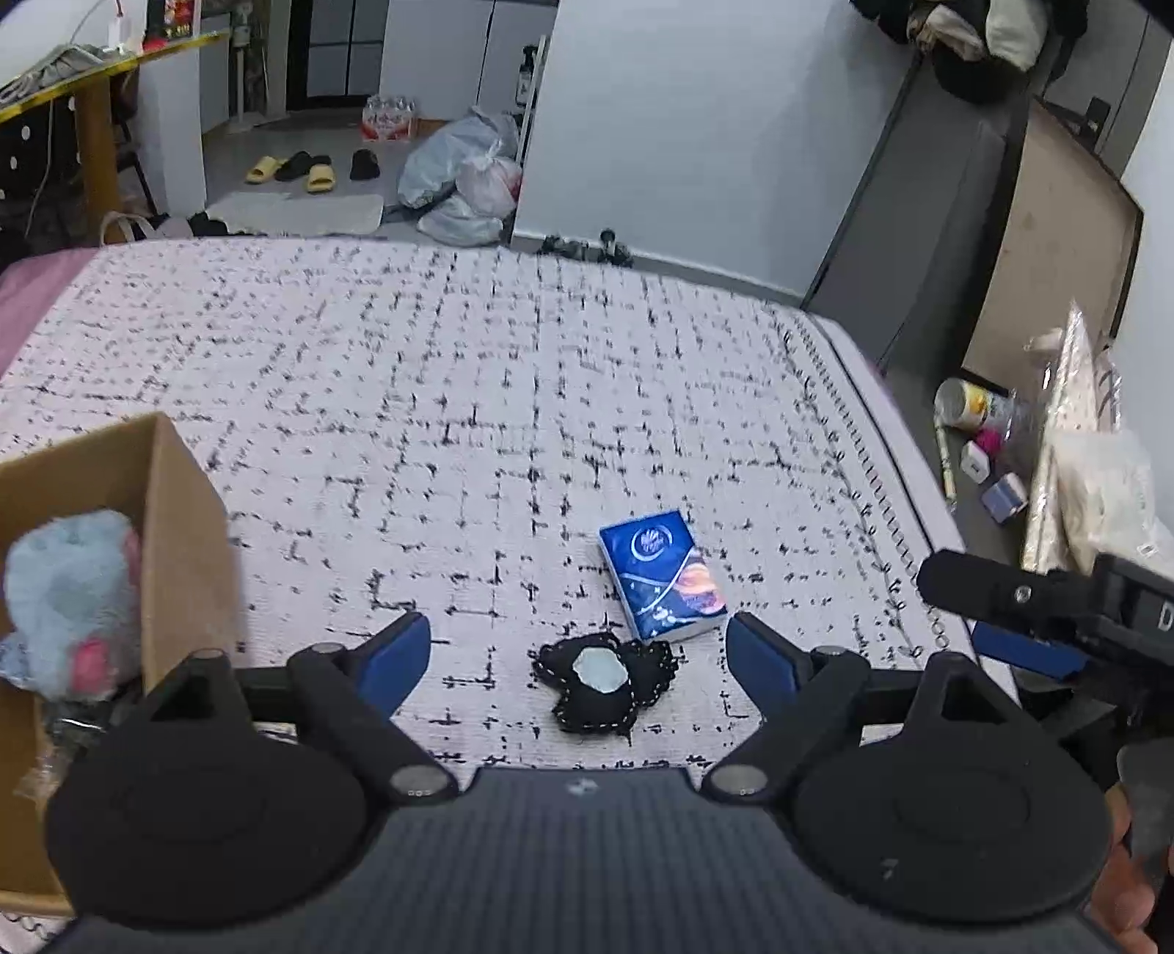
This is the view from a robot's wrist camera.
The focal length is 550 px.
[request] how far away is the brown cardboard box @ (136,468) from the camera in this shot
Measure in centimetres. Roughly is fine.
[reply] That's 19 cm.
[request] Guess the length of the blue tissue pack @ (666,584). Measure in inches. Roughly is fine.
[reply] Approximately 3 in.
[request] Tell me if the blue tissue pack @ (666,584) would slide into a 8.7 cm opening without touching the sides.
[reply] yes
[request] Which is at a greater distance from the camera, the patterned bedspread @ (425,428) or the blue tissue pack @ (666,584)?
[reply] It's the patterned bedspread.
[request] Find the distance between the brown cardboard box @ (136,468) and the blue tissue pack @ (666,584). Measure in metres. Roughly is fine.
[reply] approx 0.28 m
